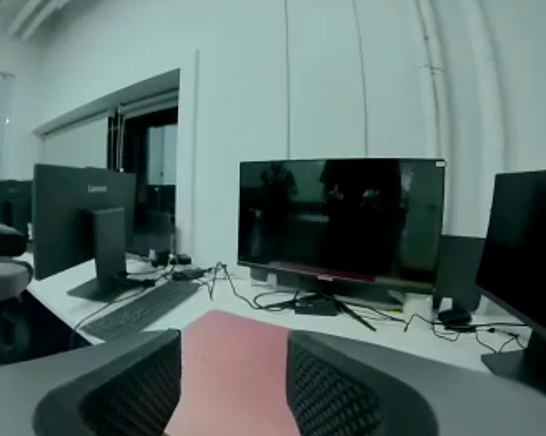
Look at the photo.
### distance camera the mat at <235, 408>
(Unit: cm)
37.4cm

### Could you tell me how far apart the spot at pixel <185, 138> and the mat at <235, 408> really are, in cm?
111.5cm

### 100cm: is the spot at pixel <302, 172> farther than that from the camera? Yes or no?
no

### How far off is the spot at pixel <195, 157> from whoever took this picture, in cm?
114.7cm

